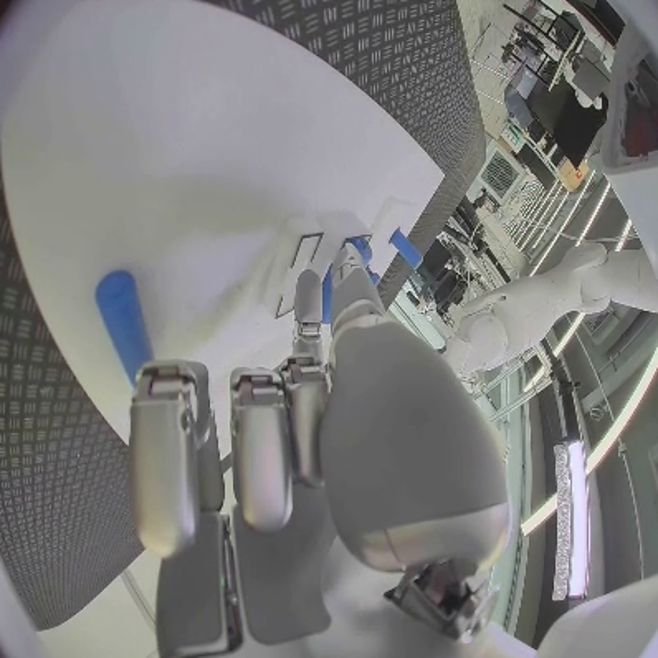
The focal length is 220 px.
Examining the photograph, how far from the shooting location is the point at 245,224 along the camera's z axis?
0.10 metres

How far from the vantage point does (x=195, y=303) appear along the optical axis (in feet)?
0.33

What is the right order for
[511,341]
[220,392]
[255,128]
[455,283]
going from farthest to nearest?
[455,283] > [511,341] > [220,392] > [255,128]

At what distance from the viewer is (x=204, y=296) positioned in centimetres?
10.3

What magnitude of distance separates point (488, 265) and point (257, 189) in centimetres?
84.3

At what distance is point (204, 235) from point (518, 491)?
2705 millimetres

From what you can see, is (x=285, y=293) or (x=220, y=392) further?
(x=220, y=392)

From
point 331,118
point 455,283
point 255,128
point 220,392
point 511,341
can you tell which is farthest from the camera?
point 455,283

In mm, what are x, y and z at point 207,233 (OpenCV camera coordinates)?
(-51, -32, 83)

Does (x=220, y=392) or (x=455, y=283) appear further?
(x=455, y=283)

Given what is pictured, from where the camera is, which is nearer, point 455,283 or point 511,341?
point 511,341

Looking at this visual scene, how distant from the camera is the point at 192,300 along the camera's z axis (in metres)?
0.10

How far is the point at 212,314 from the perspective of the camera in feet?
0.38

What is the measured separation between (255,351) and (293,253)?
0.09 m

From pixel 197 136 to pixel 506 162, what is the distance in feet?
9.96

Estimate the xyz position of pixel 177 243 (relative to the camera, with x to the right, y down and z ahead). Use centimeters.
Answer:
(-5.9, -2.7, 7.4)

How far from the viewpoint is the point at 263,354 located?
7.93 inches

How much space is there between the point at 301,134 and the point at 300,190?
0.085 feet

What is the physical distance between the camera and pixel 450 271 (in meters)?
1.55

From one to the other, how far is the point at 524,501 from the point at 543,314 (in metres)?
2.23

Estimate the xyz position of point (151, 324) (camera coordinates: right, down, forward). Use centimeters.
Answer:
(-8.1, -0.2, 8.4)

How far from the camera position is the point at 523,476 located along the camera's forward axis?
1.48 m

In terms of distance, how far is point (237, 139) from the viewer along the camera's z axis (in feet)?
0.22
